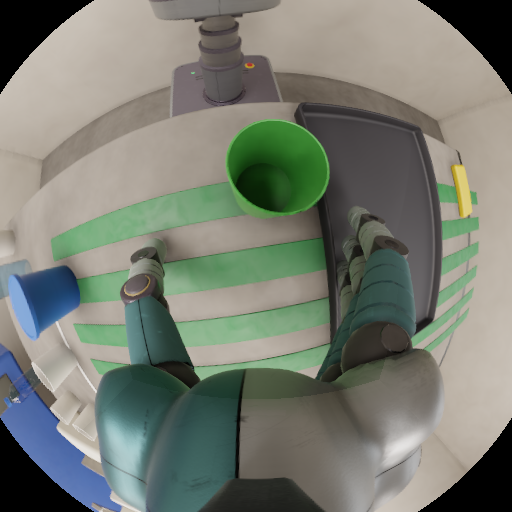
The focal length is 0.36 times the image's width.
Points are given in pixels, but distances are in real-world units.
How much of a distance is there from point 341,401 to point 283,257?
196 mm

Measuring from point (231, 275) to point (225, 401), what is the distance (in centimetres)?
19.5

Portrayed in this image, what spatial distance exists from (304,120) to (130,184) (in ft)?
0.795

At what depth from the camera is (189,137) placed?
0.193 meters

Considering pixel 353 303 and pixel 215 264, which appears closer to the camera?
pixel 353 303

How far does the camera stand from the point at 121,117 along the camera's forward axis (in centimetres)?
78.1

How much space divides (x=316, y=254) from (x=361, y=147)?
0.595 ft

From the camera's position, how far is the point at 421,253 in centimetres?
24.7

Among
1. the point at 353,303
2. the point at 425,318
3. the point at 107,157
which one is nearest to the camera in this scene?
the point at 353,303

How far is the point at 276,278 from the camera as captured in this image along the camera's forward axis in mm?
228

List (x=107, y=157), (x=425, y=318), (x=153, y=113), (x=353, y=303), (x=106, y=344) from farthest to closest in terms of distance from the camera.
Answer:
1. (x=153, y=113)
2. (x=425, y=318)
3. (x=106, y=344)
4. (x=107, y=157)
5. (x=353, y=303)

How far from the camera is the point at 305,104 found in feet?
0.568

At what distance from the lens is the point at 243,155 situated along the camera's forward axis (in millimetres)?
155

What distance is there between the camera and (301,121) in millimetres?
181

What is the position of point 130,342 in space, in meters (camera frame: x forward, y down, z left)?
(0.081, 0.051, 0.074)

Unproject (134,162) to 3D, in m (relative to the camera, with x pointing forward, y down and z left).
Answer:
(0.190, -0.130, 0.168)

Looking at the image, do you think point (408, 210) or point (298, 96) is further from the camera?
point (298, 96)

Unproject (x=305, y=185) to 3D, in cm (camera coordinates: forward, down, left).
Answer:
(16.2, -6.8, -4.8)

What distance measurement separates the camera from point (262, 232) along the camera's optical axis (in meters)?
0.221

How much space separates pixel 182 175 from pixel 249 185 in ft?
0.285

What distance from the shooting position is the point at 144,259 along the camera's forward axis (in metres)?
0.152

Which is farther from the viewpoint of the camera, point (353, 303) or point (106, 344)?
point (106, 344)

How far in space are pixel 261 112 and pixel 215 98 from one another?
0.654m
